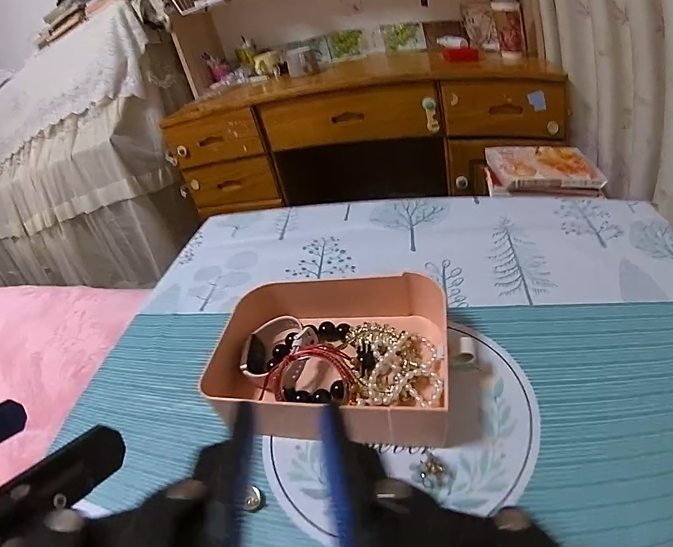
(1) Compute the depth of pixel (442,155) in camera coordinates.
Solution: 1.161 meters
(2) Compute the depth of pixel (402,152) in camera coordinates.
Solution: 1.230 meters
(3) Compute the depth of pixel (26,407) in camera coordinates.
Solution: 0.508 meters
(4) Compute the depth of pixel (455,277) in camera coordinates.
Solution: 0.379 meters
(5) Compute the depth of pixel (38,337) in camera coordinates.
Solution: 0.659 meters
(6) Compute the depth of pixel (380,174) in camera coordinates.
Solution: 1.358 meters
